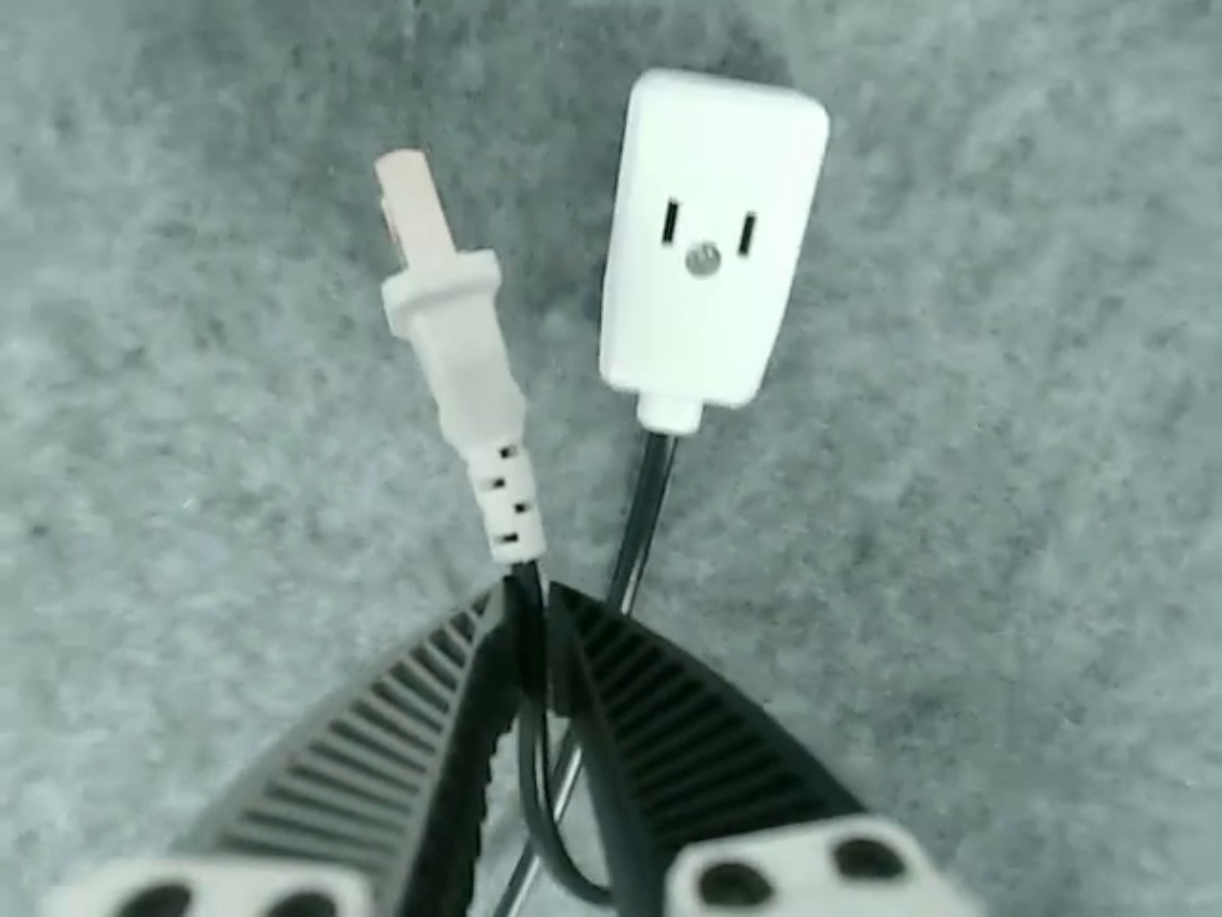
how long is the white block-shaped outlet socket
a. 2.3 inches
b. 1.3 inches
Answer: a. 2.3 inches
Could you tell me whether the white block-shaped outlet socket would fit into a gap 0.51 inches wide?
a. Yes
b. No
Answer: b. No
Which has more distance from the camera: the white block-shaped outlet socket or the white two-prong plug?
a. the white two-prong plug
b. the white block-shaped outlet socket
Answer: b. the white block-shaped outlet socket
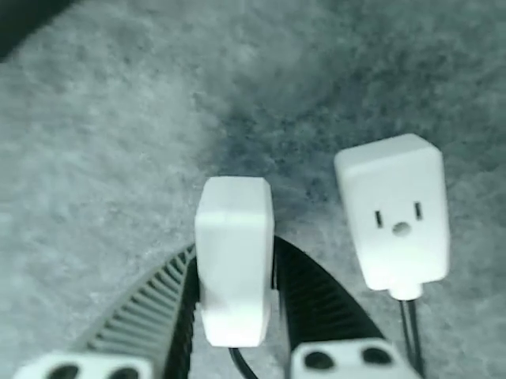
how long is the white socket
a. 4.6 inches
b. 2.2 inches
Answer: b. 2.2 inches
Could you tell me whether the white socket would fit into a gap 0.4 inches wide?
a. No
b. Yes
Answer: a. No
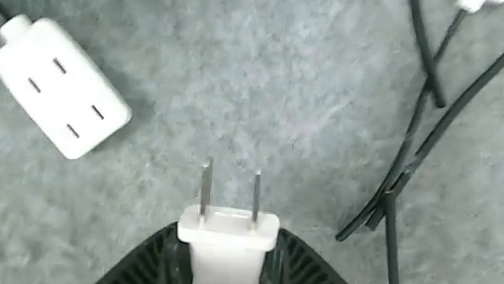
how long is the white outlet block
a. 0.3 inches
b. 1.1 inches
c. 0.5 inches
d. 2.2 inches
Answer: d. 2.2 inches
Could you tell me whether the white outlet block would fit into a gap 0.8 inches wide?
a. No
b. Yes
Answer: a. No
